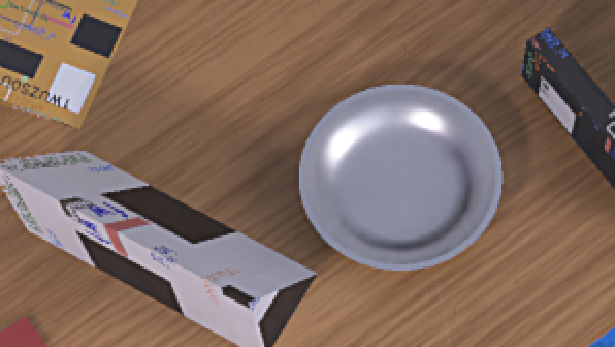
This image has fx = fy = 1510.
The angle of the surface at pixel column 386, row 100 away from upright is 38°.
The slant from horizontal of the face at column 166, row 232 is 59°.
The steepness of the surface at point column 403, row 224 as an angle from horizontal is 0°.
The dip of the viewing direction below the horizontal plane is 66°.
